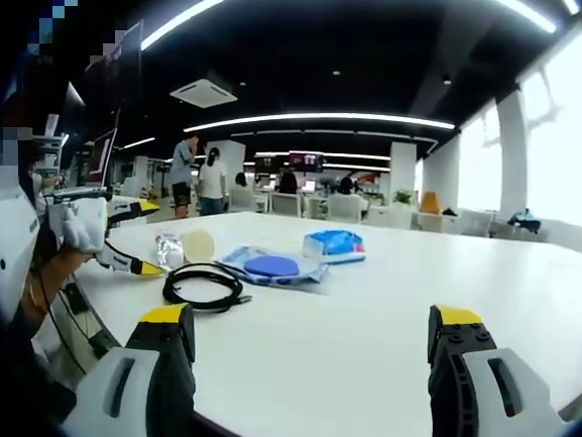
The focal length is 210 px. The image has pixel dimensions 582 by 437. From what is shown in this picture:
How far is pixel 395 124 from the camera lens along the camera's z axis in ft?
13.336

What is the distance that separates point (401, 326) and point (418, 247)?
1.816 feet

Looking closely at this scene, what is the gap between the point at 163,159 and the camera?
4508 millimetres

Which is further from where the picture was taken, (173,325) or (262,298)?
(262,298)

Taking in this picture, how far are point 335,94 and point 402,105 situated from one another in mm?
1318

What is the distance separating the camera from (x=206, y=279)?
35.0cm

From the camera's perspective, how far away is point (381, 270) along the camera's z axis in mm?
448

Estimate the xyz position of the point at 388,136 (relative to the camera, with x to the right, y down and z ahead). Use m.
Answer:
(2.334, -1.969, 4.466)

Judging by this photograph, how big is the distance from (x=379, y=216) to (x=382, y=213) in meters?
0.068

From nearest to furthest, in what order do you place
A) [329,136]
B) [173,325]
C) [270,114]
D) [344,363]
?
1. [173,325]
2. [344,363]
3. [270,114]
4. [329,136]

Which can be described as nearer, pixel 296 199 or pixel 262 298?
pixel 262 298

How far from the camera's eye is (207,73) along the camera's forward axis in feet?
8.522

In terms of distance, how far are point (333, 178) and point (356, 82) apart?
235.1 cm

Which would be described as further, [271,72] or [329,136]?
[329,136]

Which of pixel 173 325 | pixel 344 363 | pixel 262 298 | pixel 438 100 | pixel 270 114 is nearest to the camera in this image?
pixel 173 325

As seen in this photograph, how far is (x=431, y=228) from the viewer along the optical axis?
2712mm

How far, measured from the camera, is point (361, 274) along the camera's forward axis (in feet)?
1.416

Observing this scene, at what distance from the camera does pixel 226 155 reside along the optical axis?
4.892 meters

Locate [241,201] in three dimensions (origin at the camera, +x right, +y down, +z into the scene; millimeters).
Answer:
(-824, -282, 3478)

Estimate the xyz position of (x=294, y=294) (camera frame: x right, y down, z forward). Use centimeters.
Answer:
(0.4, 12.4, 33.3)

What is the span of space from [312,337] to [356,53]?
3159mm

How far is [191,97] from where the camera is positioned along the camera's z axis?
3.165 m

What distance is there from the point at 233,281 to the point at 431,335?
30.9cm
